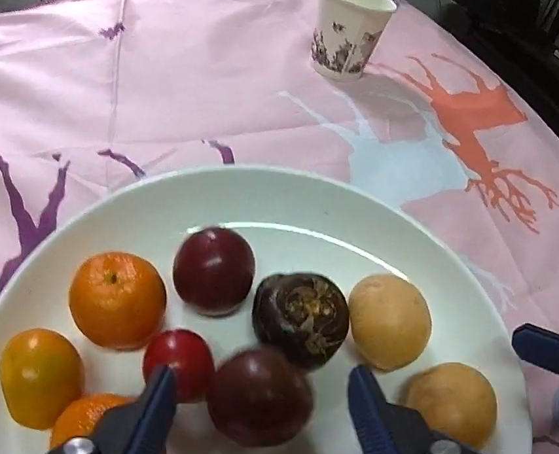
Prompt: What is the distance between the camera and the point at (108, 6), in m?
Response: Approx. 0.403 metres

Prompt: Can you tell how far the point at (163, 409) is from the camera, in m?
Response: Approx. 0.097 metres

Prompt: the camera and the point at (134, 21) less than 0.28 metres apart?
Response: Nope

